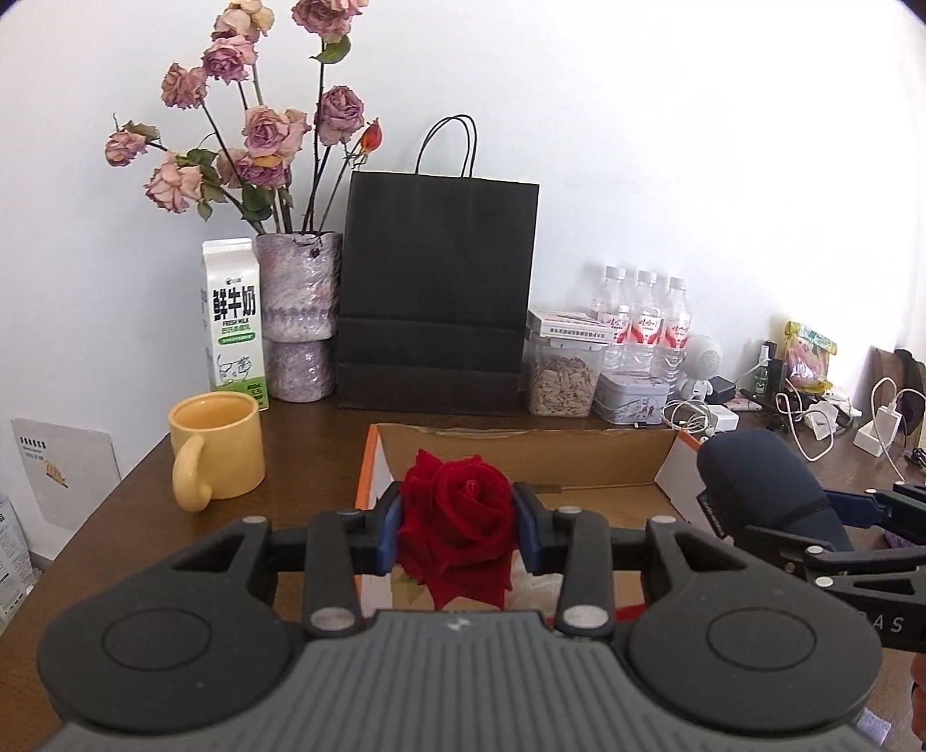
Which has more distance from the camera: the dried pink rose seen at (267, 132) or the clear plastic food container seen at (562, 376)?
the clear plastic food container
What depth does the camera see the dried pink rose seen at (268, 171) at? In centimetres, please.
41.6 cm
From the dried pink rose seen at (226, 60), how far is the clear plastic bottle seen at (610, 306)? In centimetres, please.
65.3 cm
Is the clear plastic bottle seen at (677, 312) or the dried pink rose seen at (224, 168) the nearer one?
the dried pink rose
